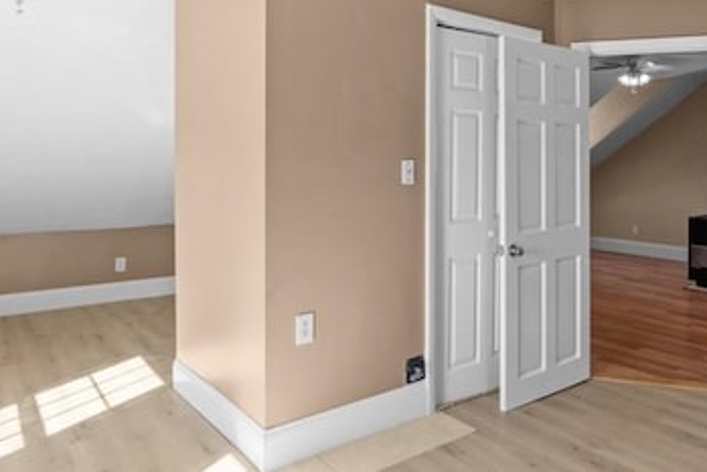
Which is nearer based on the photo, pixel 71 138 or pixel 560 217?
pixel 560 217

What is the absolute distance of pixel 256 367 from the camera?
2.91m

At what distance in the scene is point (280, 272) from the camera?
2.81 meters

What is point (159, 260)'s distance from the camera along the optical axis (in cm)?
654

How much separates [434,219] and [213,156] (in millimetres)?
1209

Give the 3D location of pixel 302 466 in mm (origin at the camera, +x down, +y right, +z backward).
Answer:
(1009, -202, -2879)

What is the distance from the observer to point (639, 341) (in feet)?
14.6

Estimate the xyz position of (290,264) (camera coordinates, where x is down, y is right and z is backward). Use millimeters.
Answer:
(117, -269, -2838)

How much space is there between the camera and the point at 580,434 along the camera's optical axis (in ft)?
9.95

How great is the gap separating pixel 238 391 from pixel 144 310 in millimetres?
3160

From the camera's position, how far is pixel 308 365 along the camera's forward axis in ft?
9.67

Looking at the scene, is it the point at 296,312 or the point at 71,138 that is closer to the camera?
the point at 296,312

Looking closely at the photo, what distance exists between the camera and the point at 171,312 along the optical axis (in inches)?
231

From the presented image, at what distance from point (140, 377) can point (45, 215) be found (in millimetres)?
2453

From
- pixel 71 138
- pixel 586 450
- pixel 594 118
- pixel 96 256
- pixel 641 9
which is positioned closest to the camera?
pixel 586 450

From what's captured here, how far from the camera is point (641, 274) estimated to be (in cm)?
696

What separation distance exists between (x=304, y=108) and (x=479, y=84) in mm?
1137

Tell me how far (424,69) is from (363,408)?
5.77ft

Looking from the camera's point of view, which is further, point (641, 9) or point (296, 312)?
point (641, 9)

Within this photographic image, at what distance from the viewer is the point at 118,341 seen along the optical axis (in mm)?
5058

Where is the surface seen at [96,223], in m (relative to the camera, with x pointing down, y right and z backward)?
(-0.16, -2.42, -6.23)

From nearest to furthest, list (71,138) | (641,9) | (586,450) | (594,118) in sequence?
(586,450) < (641,9) < (71,138) < (594,118)

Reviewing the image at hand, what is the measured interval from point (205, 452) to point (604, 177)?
7409mm
